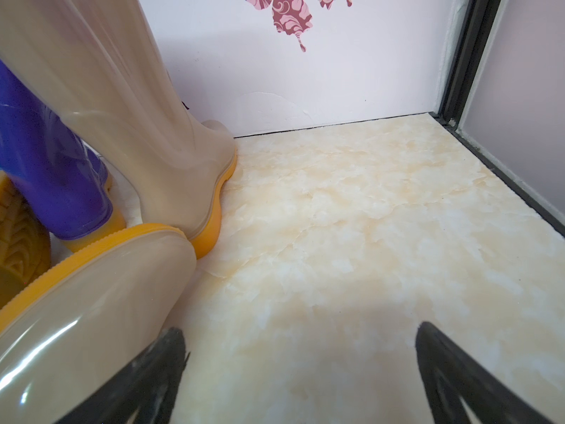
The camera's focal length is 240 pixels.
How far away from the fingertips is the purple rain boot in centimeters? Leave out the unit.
26.5

